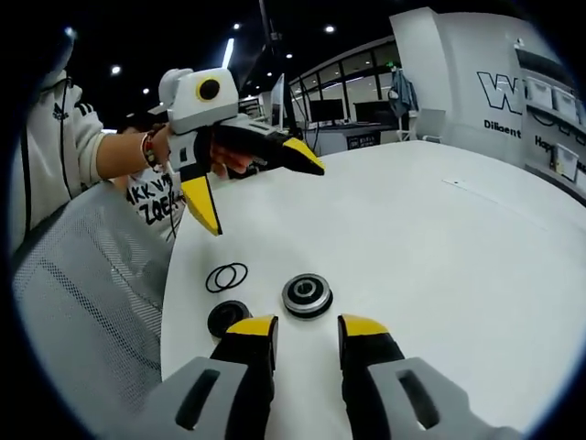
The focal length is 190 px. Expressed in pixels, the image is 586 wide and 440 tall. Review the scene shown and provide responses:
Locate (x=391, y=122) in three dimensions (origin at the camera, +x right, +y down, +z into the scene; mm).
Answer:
(1152, -1310, 2030)

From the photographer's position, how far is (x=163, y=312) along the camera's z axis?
0.17m

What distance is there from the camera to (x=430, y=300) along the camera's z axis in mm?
136

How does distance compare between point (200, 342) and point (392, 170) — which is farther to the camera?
point (392, 170)

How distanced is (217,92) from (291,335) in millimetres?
237

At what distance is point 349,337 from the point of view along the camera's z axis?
77 mm

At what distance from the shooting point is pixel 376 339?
0.07 meters

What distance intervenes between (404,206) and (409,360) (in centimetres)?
27.8

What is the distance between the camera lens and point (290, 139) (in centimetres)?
18.5

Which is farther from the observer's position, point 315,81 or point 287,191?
point 315,81

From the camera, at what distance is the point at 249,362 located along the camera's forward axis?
6.4cm

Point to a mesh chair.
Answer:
(83, 302)

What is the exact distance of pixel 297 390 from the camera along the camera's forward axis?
0.10 m

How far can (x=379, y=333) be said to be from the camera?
75 mm

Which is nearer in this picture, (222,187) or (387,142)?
(222,187)

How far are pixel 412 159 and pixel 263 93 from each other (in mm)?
5445

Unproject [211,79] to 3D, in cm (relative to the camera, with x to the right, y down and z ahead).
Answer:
(-8.7, -14.3, 13.5)

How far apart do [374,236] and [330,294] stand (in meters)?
0.11

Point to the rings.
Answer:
(226,276)
